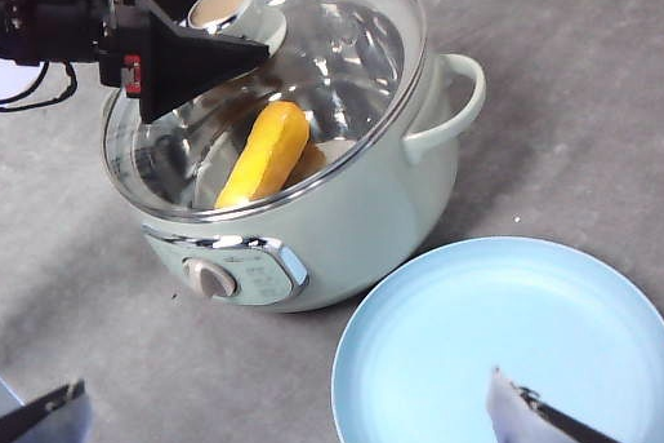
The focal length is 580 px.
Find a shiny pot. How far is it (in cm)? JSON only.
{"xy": [298, 249], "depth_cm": 36.4}
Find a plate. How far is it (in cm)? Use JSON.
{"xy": [538, 310], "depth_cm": 38.2}
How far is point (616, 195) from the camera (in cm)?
41.1
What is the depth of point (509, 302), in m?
0.39
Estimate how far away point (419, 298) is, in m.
0.41
